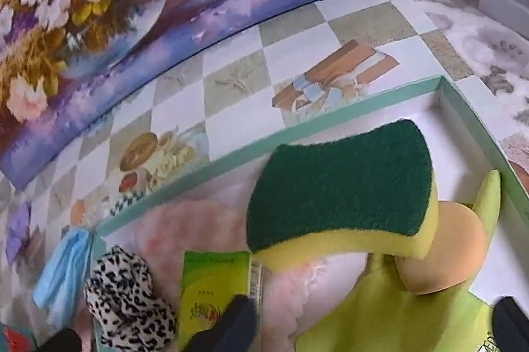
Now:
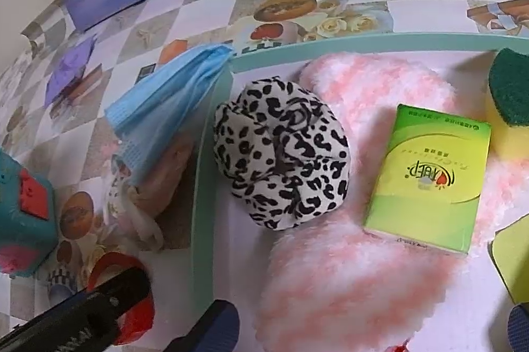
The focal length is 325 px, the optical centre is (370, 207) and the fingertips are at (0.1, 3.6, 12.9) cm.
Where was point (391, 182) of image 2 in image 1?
[184, 324]
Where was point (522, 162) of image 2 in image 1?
[301, 267]
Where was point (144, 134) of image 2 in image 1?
[59, 306]
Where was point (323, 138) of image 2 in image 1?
[138, 298]
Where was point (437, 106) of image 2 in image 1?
[225, 235]
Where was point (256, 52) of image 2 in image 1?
[118, 211]
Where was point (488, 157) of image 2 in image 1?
[262, 275]
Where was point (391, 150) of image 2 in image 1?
[182, 296]
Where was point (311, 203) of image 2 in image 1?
[150, 344]
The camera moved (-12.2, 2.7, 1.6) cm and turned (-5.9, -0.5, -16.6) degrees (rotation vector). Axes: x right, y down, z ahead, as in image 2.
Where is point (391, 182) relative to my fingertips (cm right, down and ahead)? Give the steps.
Same point in image 1: (184, 324)
Lens distortion: too large to triangulate
Estimated depth ≈ 13.8 cm
Right of the camera = (x - centre x) × depth / focal length = (391 - 370) × 13.8 / 325 = 0.9 cm
Down from the camera = (y - centre y) × depth / focal length = (182 - 207) × 13.8 / 325 = -1.1 cm
From the fingertips = (right, down, depth) - fingertips = (0.9, -1.1, 13.8) - (0.1, 3.6, 12.9) = (0.8, -4.7, 0.9) cm
Is that point where the fingertips would close? no
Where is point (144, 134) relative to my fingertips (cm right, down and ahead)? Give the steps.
Same point in image 1: (59, 306)
Lens distortion: too large to triangulate
Estimated depth ≈ 13.6 cm
Right of the camera ≈ -11.8 cm
Down from the camera ≈ -3.8 cm
From the fingertips = (right, down, depth) - fingertips = (-11.8, -3.8, 13.6) - (0.1, 3.6, 12.9) = (-11.9, -7.4, 0.7) cm
Is that point where the fingertips would close? no
